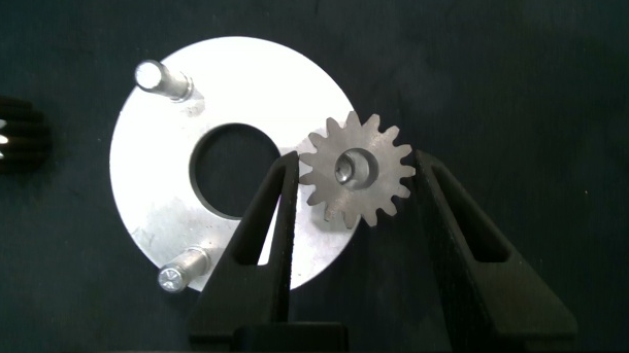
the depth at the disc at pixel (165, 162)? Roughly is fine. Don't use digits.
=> eighteen centimetres
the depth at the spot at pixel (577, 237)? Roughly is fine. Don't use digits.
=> seventeen centimetres
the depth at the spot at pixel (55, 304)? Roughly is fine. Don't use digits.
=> twenty centimetres
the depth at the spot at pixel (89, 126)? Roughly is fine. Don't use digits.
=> nineteen centimetres
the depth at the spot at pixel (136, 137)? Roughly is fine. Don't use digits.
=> eighteen centimetres
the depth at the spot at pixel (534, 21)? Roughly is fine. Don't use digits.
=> sixteen centimetres
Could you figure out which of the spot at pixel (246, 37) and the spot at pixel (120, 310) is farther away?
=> the spot at pixel (120, 310)
